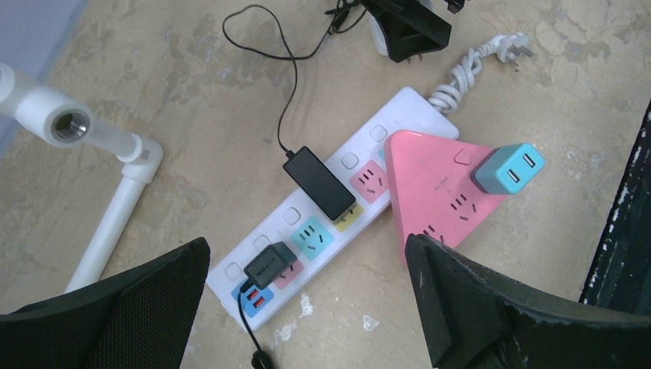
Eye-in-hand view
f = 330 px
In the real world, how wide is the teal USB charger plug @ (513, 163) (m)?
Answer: 0.052 metres
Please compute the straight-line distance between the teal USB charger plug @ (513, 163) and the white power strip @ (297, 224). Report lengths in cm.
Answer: 20.7 centimetres
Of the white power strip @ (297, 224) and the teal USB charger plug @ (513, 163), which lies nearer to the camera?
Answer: the teal USB charger plug
